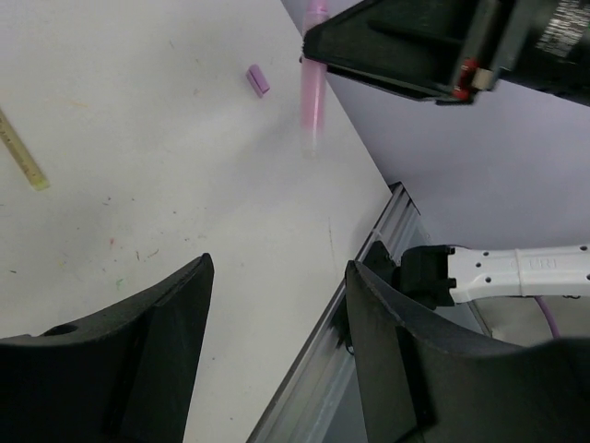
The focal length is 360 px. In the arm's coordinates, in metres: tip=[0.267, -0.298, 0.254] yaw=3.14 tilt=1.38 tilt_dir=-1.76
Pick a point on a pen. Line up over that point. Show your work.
Pen: pixel (316, 14)
Spot straight below the gripper: (96, 324)
Gap right in the image ≈ 0.000 m
Gap up in the image ≈ 0.130 m
Image right, in the arm's axes = (cos(yaw), sin(yaw)) = (cos(3.14), sin(3.14)) = (-1.000, 0.002)
Image up, in the arm's axes = (-sin(yaw), cos(yaw)) = (-0.002, -1.000)
Move = gap right × image right + gap up × image up = 0.000 × (-1.000, 0.002) + 0.130 × (-0.002, -1.000) = (0.000, -0.130) m
Target = tip + move = (0.267, -0.298) + (0.000, -0.130) = (0.267, -0.428) m
Distance to move = √(0.000² + (-0.130)²) = 0.130 m
Lined up to begin with (within 0.02 m)? 0.130 ≥ 0.02, so no
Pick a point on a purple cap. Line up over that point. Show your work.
Purple cap: pixel (254, 76)
Spot straight below the gripper: (96, 324)
Gap right in the image ≈ 0.126 m
Gap up in the image ≈ 0.357 m
Image right, in the arm's axes = (cos(yaw), sin(yaw)) = (cos(3.14), sin(3.14)) = (-1.000, 0.002)
Image up, in the arm's axes = (-sin(yaw), cos(yaw)) = (-0.002, -1.000)
Move = gap right × image right + gap up × image up = 0.126 × (-1.000, 0.002) + 0.357 × (-0.002, -1.000) = (-0.127, -0.357) m
Target = tip + move = (0.267, -0.298) + (-0.127, -0.357) = (0.140, -0.655) m
Distance to move = √((-0.127)² + (-0.357)²) = 0.379 m
Lined up to begin with (within 0.02 m)? 0.379 ≥ 0.02, so no
